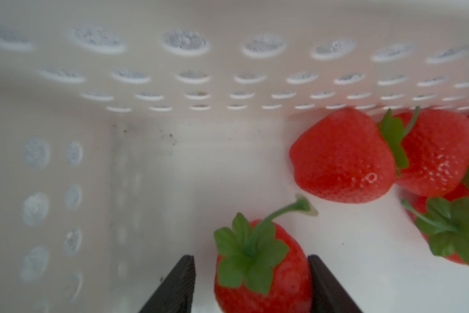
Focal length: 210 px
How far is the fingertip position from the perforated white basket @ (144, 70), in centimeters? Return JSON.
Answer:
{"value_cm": 8.3}
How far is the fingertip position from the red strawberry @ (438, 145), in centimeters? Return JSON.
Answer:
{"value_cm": 9.5}
